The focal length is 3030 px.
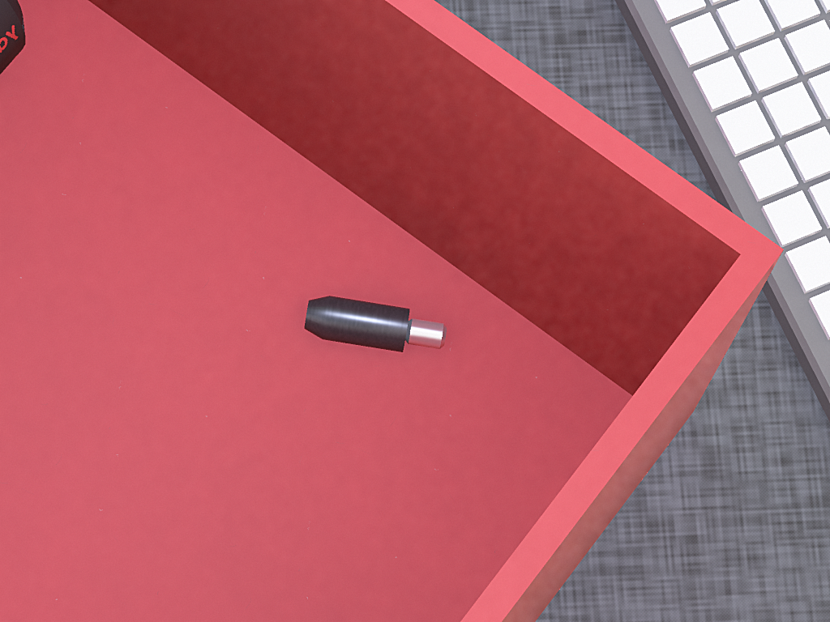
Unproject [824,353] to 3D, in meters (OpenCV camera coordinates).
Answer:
(0.145, 0.015, 1.076)

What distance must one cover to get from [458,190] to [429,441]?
0.315ft

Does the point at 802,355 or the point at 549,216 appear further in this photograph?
the point at 802,355

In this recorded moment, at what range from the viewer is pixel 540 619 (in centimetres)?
105.2

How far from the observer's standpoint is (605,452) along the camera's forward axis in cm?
89.5

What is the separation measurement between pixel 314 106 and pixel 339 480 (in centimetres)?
13.1

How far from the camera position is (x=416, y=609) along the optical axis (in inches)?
41.19

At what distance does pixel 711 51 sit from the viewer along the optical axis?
1.108m

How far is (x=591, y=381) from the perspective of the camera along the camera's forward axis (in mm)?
1078

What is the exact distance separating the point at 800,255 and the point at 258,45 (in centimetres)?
21.0

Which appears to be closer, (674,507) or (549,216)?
(549,216)

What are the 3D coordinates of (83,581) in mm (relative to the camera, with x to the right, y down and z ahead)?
(-114, 93, 1041)

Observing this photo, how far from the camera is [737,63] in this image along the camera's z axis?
3.642ft

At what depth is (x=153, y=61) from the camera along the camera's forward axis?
110.5cm

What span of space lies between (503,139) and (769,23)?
187mm

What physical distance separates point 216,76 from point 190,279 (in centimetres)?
7.4

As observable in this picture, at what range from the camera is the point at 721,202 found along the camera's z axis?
1100mm

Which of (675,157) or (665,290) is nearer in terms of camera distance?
(665,290)

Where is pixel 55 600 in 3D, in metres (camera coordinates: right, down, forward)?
(-0.123, 0.099, 1.038)

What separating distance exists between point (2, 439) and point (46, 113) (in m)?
0.123

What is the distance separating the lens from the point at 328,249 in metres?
1.086
